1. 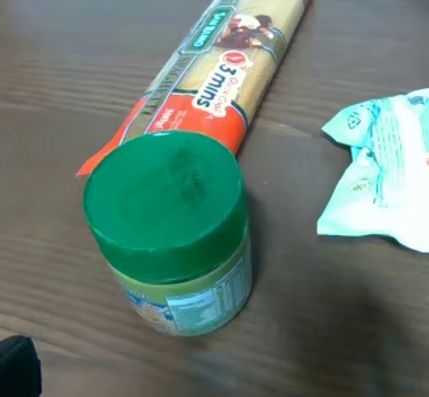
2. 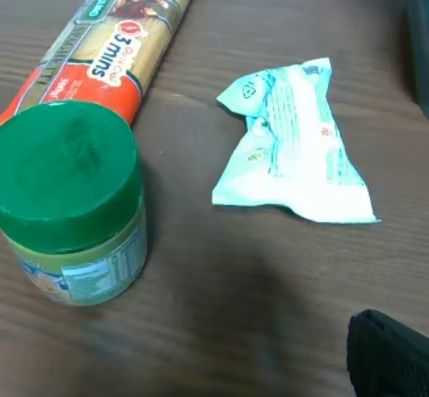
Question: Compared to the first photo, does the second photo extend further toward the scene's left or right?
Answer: right

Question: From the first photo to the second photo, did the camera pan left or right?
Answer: right

